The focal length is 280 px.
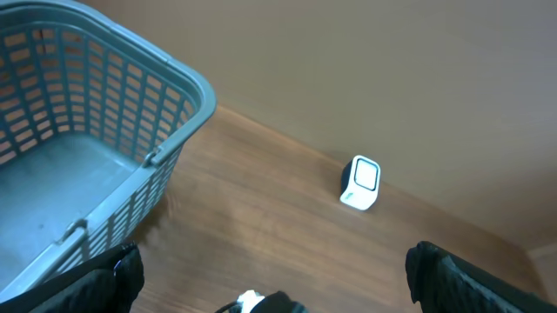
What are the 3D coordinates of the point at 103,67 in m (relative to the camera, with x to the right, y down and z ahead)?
(-0.287, -0.146, 0.455)

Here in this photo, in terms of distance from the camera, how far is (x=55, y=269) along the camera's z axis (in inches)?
8.45

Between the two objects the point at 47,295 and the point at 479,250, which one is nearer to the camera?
the point at 47,295

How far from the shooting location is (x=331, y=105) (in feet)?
2.495

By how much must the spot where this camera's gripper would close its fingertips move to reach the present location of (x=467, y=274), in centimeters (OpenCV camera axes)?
(4.9, -0.4, -2.4)

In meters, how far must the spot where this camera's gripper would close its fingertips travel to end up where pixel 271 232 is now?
0.551

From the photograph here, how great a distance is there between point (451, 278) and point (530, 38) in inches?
28.24

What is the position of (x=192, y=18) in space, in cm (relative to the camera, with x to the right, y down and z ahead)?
(-20.8, -33.0, 66.9)

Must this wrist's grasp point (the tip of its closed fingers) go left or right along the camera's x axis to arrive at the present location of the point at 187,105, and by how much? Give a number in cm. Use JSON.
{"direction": "left", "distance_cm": 14.6}

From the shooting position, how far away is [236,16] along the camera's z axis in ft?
2.125

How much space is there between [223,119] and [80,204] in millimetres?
405

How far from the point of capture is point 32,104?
19.48 inches

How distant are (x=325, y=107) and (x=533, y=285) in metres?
0.877

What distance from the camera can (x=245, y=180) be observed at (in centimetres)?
69.4

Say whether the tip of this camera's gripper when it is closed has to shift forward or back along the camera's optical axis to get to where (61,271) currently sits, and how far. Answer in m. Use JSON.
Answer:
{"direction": "forward", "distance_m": 0.169}

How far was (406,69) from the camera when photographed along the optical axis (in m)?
0.654

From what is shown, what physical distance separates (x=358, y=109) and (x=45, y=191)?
27.45 inches

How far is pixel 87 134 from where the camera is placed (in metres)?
0.578

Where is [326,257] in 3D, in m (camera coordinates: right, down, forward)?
(0.107, 0.231, 0.646)

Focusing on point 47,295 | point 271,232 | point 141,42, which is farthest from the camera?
point 271,232

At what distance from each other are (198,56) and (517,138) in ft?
2.784

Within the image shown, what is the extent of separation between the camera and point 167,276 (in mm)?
491

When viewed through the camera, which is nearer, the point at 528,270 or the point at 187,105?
the point at 187,105

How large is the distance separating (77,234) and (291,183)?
55.7 centimetres

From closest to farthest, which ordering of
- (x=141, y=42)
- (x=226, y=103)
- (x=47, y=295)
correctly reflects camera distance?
(x=47, y=295) < (x=141, y=42) < (x=226, y=103)

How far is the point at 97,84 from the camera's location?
1.697ft

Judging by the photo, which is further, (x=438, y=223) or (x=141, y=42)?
(x=438, y=223)
